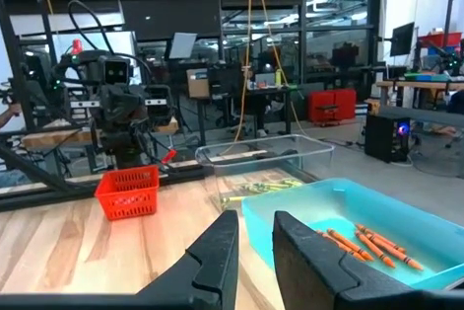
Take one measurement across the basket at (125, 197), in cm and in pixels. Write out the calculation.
Actual size ≈ 10.3 cm
Edge pixels: (98, 198), (156, 188)
Apparent size = √((156 - 98)² + (198 - 188)²) = 59 px
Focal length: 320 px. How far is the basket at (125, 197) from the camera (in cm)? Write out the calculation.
Depth = focal length · actual size / apparent size = 320 · 10.3 / 59 = 55.9 cm
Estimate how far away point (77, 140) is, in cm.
164.3
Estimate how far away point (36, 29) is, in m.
4.07
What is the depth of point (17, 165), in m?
0.65
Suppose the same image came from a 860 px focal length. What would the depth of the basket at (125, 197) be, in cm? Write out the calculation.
Depth = focal length · actual size / apparent size = 860 · 10.3 / 59 = 150.1 cm
